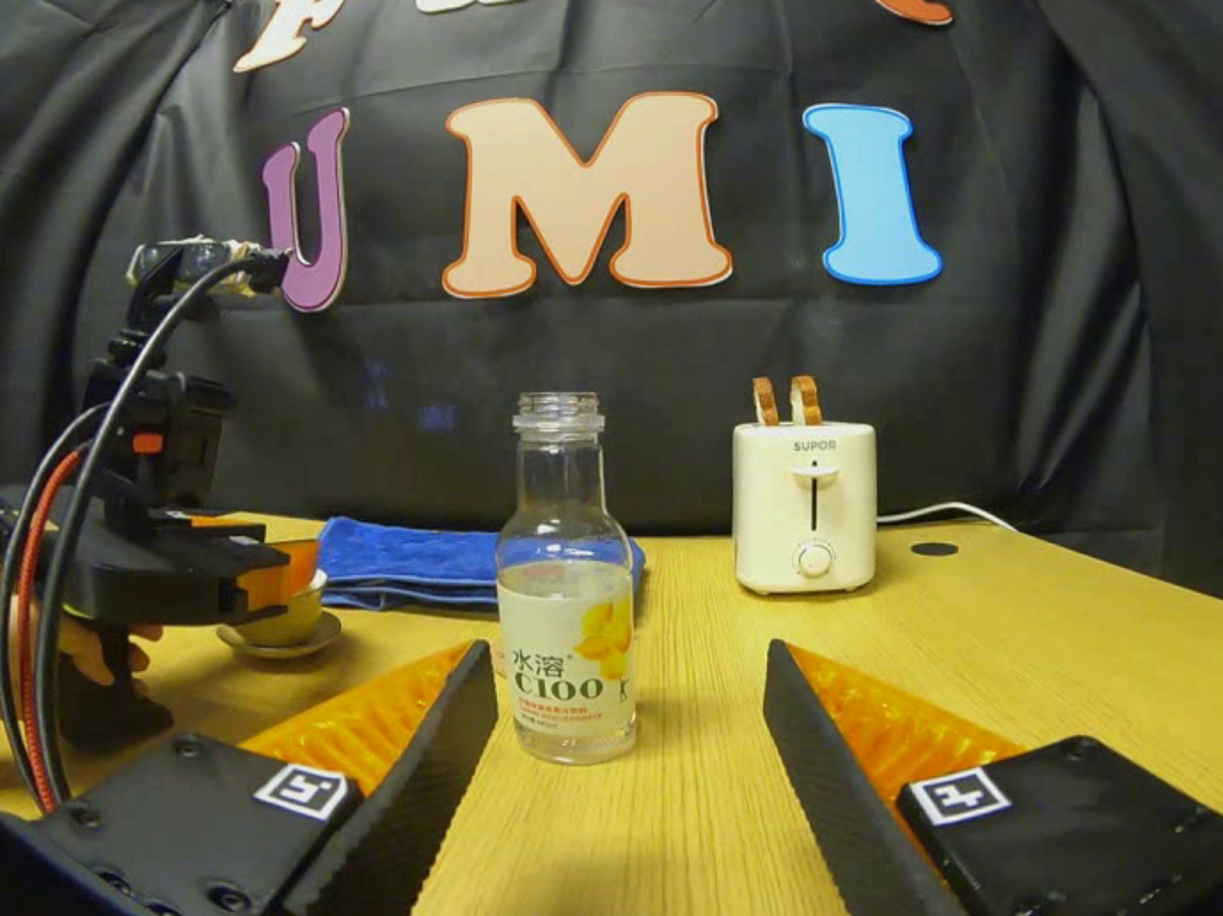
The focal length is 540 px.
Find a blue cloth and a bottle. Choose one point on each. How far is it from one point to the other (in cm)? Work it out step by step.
Blue cloth: pixel (396, 567), depth ≈ 41.5 cm
Bottle: pixel (561, 545), depth ≈ 21.4 cm
Gap in the image plane ≈ 19.7 cm
Depth gap = 41.5 - 21.4 = 20.1 cm
Total distance = √(gap in the image plane² + depth gap²) = √(19.7² + 20.1²) = 28.1 cm
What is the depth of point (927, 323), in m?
0.612
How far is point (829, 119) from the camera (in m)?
0.561
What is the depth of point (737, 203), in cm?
59.5
